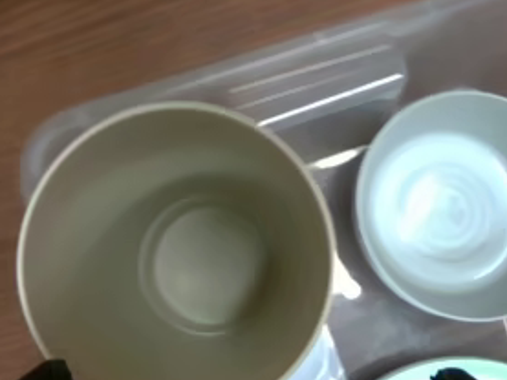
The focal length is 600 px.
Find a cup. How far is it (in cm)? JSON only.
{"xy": [471, 194], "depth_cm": 35.3}
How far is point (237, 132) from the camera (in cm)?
18.9
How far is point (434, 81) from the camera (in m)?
0.31
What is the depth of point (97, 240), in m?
0.23
